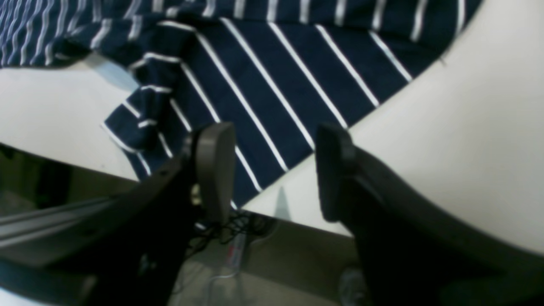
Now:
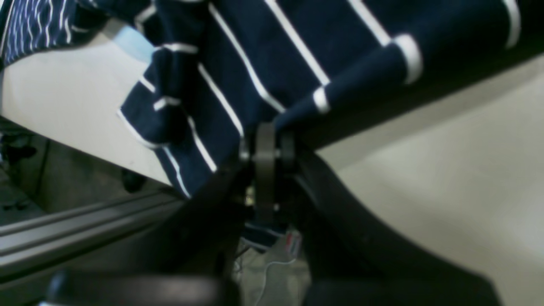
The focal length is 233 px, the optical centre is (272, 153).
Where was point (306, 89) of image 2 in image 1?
[250, 127]
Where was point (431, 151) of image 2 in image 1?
[310, 162]
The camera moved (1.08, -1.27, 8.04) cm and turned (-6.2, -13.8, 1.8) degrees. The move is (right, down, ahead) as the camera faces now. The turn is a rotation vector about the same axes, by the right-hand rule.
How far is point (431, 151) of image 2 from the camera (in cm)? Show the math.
In image 1: (310, 162)
Lens distortion: small
With the camera's turn undone = (310, 162) rotated by (6.2, 13.8, -1.8) degrees = (371, 134)
Shift in x = 371 - 431 = -60 px
Pixels from centre = 371 - 272 = 99 px
Depth = (focal length * move right - pixels from centre * move ahead) / shift = (233 * 1.08 - 99 * 8.04) / (-60) = (251.64 - 795.96) / (-60) = -544.32 / (-60) = 9.1 cm
